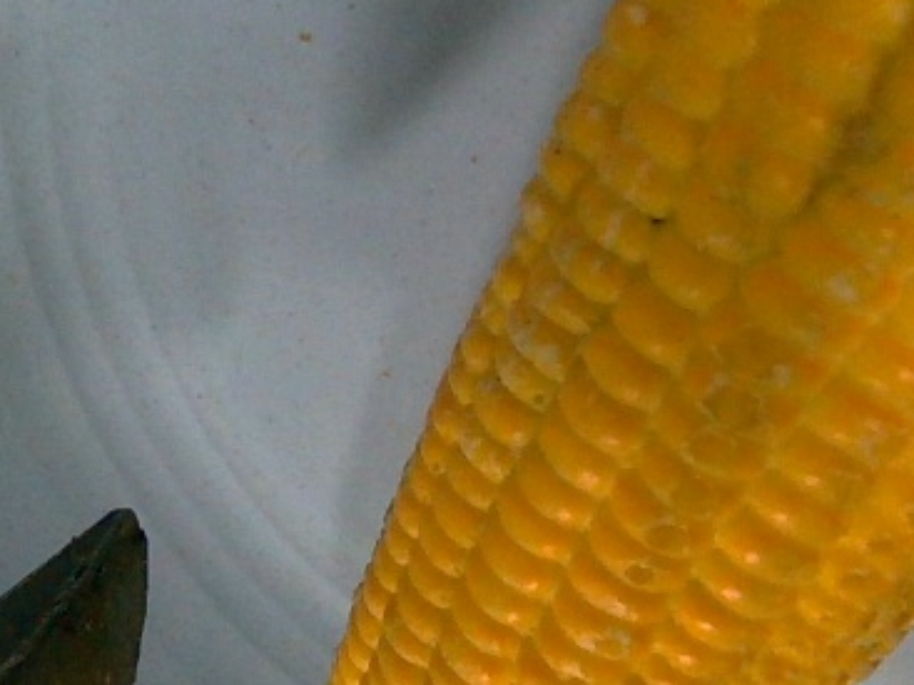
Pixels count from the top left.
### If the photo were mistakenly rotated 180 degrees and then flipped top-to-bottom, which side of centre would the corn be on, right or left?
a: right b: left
b: left

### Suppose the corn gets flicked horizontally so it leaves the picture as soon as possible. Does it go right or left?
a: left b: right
b: right

